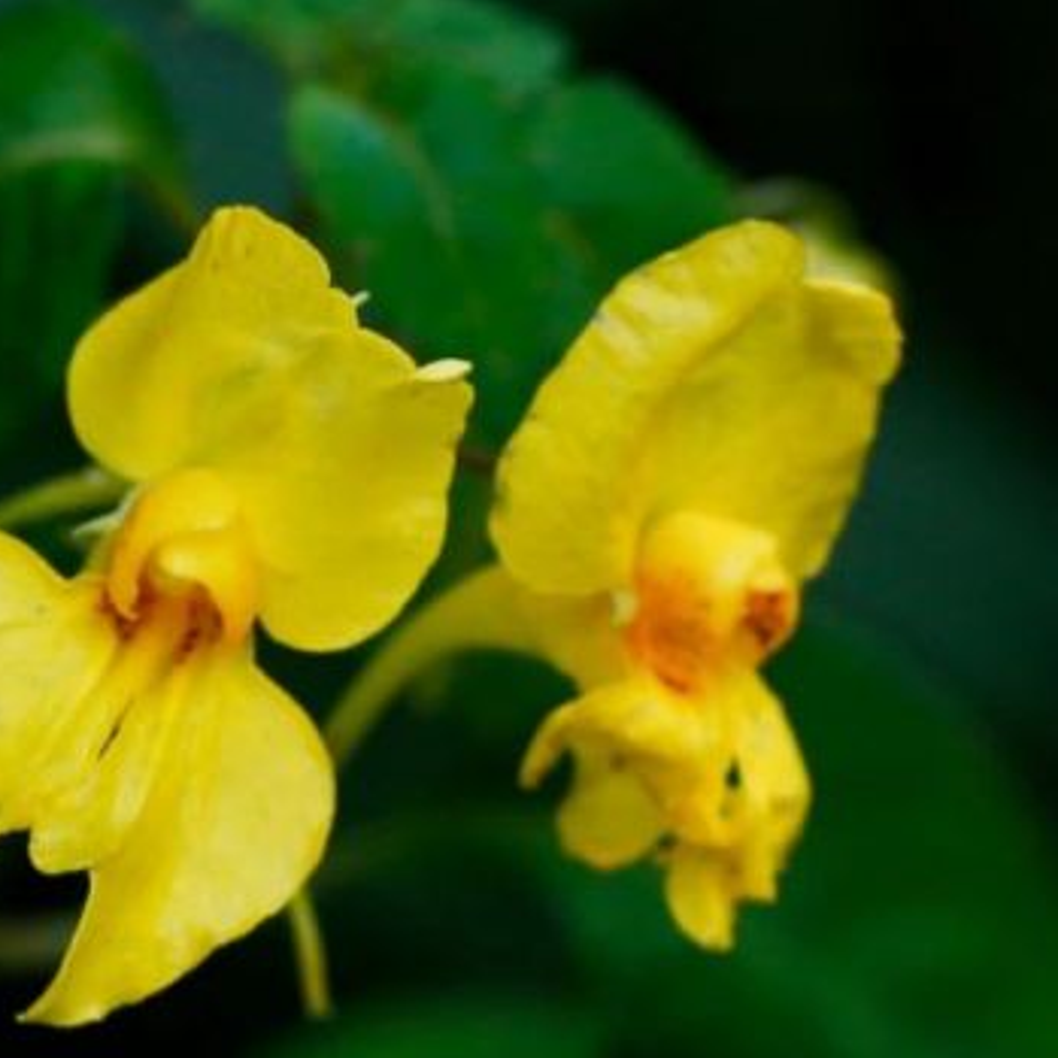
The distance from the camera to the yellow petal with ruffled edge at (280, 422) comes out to 22.0cm.
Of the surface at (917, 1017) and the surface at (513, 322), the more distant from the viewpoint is the surface at (917, 1017).
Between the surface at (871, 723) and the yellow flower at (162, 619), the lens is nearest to the yellow flower at (162, 619).
